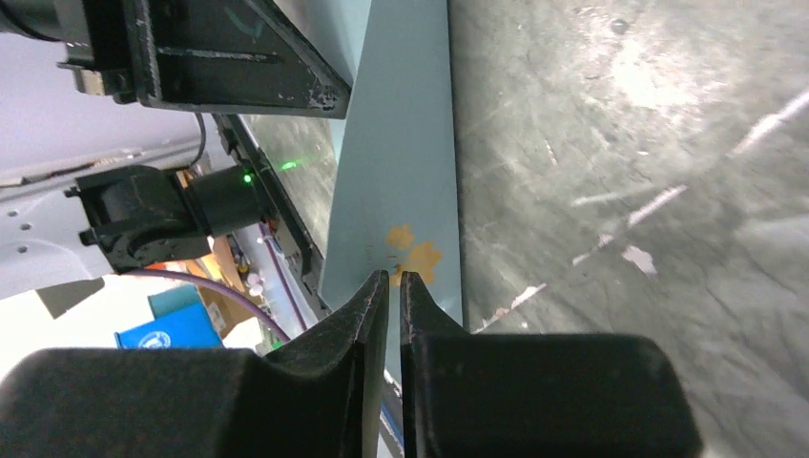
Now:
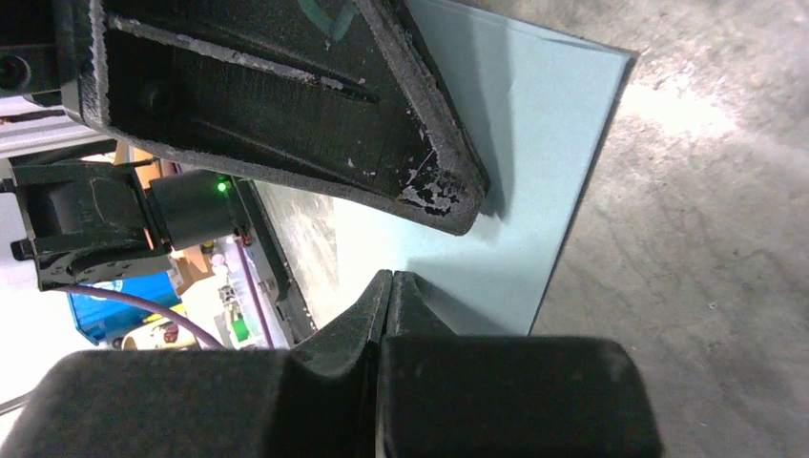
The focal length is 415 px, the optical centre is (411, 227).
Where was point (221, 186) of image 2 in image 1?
[247, 178]
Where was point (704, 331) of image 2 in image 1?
[521, 48]
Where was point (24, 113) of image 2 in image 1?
[83, 163]
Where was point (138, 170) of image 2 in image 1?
[179, 173]
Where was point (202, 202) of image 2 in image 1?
[232, 191]
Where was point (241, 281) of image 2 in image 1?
[275, 287]
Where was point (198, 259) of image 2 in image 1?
[238, 283]
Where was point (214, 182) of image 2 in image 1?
[241, 175]
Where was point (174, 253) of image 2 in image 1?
[212, 238]
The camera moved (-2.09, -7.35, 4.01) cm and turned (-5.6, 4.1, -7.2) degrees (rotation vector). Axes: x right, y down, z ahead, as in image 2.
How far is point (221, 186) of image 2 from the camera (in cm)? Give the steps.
Same point in image 1: (247, 178)
Lens distortion: small
Corrected for the turn = (247, 178) rotated by (5.6, -4.1, 7.2) degrees = (219, 111)
Parallax in y = 111 - 186 = -75 px
Pixels from centre = 111 - 227 = -116 px
Depth = (focal length * move down - pixels from centre * move ahead) / parallax = (415 * (-7.35) - (-116) * 4.01) / (-75) = (-3050.25 - (-465.16)) / (-75) = -2585.09 / (-75) = 34.5 cm
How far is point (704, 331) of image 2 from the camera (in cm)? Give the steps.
Same point in image 1: (521, 48)
Lens distortion: small
Corrected for the turn = (521, 48) rotated by (5.6, -4.1, 7.2) degrees = (519, 16)
Parallax in y = 16 - 331 = -315 px
Pixels from centre = 16 - 227 = -211 px
Depth = (focal length * move down - pixels from centre * move ahead) / parallax = (415 * (-7.35) - (-211) * 4.01) / (-315) = (-3050.25 - (-846.11)) / (-315) = -2204.14 / (-315) = 7.0 cm
